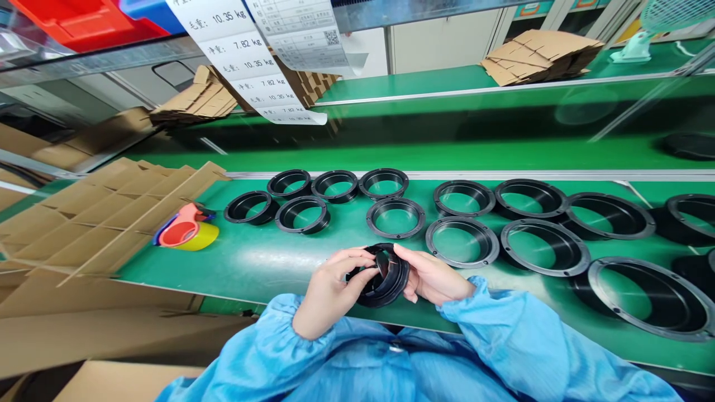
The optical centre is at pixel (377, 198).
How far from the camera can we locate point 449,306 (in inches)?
8.73

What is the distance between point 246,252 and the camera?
43.1 centimetres

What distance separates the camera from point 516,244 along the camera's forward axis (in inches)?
13.79

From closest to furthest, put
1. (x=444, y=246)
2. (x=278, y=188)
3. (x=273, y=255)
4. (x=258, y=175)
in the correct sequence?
(x=444, y=246)
(x=273, y=255)
(x=278, y=188)
(x=258, y=175)

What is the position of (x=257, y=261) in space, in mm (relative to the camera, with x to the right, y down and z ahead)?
(-274, 190, 407)

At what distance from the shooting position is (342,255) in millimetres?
261

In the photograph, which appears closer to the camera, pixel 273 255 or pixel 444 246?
pixel 444 246

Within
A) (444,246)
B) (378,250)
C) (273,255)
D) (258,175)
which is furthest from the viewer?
(258,175)

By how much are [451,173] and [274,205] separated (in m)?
0.515

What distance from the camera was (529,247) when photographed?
345 mm

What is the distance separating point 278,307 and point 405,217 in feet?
0.994

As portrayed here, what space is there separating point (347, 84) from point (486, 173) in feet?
4.263

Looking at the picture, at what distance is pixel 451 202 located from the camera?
43.5cm

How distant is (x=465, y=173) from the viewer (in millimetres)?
507

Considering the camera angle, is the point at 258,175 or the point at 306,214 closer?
the point at 306,214

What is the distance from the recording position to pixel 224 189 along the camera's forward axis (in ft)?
1.963

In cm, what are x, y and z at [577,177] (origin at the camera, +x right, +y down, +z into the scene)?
(47.9, -7.0, 42.6)

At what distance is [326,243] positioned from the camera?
406mm

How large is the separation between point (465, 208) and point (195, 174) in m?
0.759

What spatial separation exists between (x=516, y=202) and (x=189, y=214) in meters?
0.810

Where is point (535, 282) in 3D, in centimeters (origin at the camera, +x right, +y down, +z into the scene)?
(27.7, 19.2, 31.0)

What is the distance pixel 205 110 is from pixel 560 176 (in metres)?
1.646
